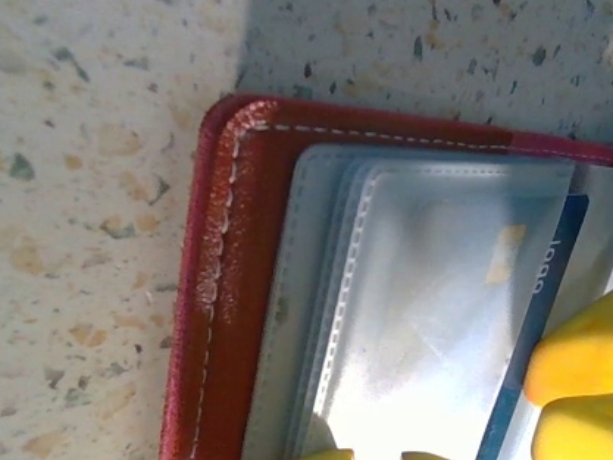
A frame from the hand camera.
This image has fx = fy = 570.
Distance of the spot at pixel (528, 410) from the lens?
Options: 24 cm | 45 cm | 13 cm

13 cm

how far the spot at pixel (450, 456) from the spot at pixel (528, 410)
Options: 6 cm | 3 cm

3 cm

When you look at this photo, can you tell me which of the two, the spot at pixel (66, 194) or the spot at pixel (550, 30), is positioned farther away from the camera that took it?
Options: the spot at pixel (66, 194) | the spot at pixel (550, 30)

the spot at pixel (550, 30)

